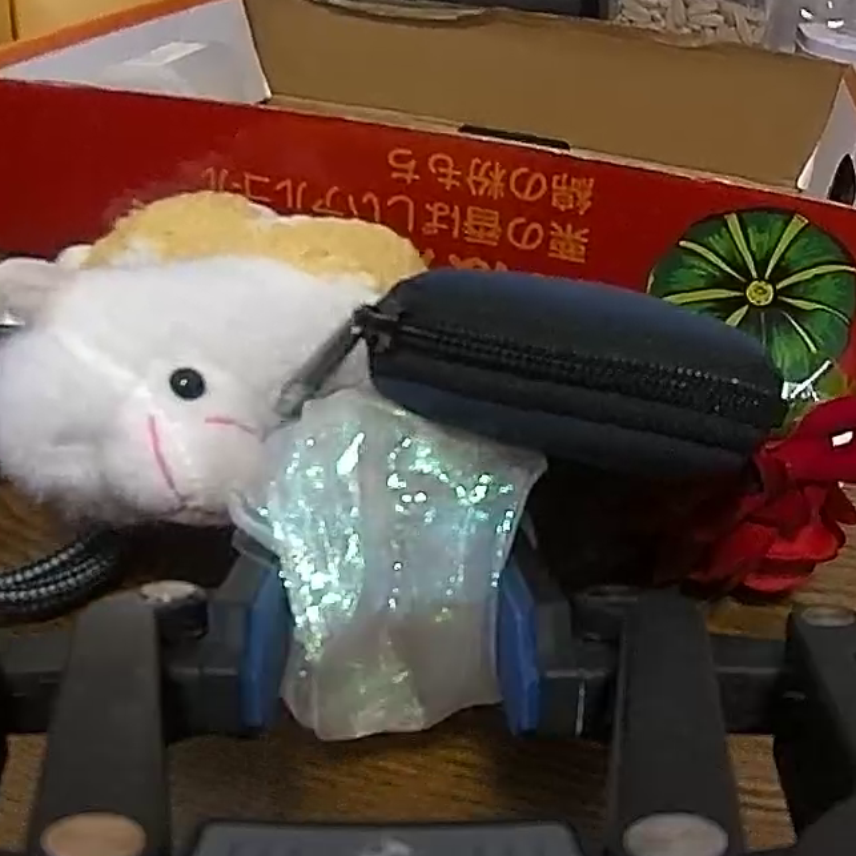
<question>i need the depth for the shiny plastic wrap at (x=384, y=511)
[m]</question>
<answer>0.134 metres</answer>
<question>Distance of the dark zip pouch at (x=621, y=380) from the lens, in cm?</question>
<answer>14.8 centimetres</answer>
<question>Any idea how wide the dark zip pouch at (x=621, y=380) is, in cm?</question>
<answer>2.6 centimetres</answer>
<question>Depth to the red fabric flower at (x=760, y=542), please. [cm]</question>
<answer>19.2 centimetres</answer>
